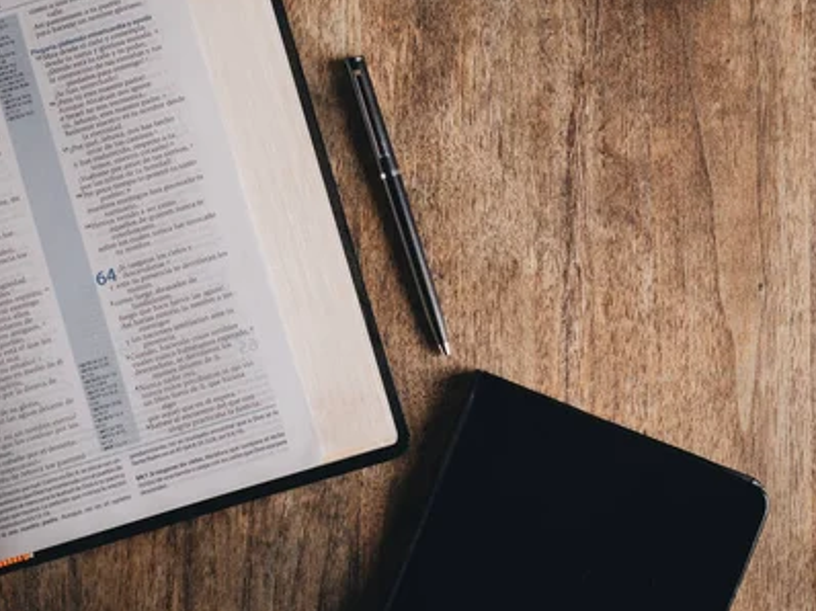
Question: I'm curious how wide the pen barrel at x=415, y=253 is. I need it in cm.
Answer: 0.8cm.

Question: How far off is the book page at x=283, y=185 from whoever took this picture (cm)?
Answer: 71.1cm.

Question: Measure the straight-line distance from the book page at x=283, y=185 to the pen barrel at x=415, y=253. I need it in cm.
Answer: 6.3cm.

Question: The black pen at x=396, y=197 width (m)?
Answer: 0.008m.

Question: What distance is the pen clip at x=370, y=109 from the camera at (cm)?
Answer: 71.4cm.

